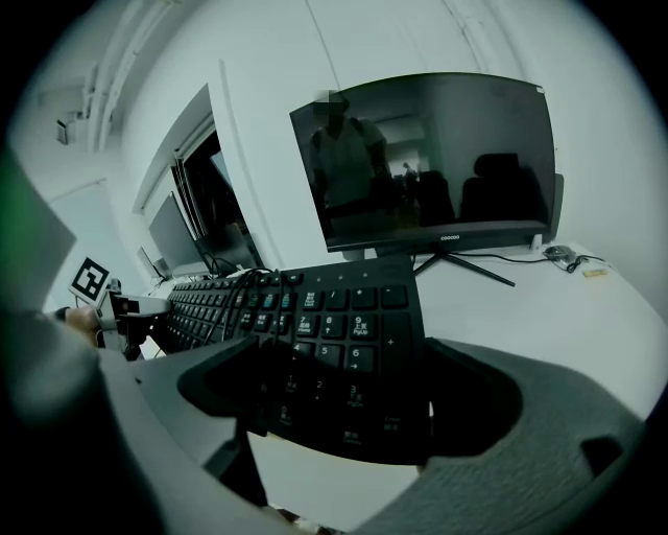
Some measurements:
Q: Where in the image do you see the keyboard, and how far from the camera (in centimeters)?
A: (323,313), 11 centimeters
